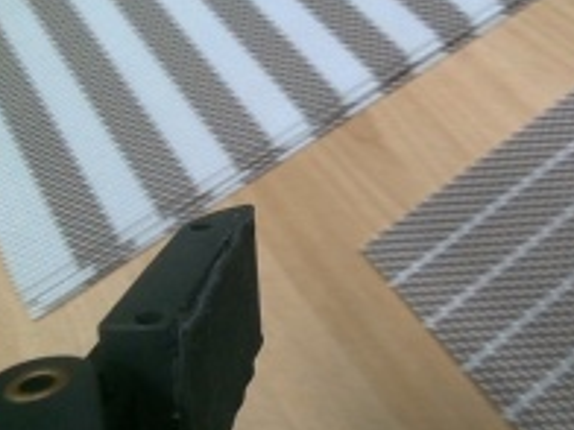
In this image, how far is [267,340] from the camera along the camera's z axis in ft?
0.476

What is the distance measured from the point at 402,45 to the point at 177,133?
68 millimetres

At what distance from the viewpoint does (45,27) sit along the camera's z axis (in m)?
0.214

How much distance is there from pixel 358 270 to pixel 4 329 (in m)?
0.086

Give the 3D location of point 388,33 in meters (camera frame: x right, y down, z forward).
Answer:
(0.030, -0.053, 0.182)

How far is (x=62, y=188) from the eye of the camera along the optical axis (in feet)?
0.591

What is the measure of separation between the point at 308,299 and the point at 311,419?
2.7 cm

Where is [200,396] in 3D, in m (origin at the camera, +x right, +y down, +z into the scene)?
(-0.009, 0.020, 0.073)

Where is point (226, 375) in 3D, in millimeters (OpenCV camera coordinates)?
(-7, 20, 83)

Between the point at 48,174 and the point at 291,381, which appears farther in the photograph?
the point at 48,174

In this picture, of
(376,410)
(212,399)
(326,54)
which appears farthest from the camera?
(326,54)

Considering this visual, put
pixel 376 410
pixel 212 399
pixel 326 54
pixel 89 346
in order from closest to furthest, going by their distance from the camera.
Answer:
pixel 212 399, pixel 376 410, pixel 89 346, pixel 326 54

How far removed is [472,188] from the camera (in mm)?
152

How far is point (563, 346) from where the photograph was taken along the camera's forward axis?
12.8cm

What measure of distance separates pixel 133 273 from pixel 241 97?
0.185 feet

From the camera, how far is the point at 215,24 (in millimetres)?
199

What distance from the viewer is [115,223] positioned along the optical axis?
170 millimetres

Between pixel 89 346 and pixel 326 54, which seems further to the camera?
pixel 326 54

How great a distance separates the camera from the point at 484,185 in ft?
0.496

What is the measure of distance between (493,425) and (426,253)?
0.041 m

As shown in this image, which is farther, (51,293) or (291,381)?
(51,293)

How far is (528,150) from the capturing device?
15.3 centimetres

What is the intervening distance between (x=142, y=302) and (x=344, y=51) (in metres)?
0.126
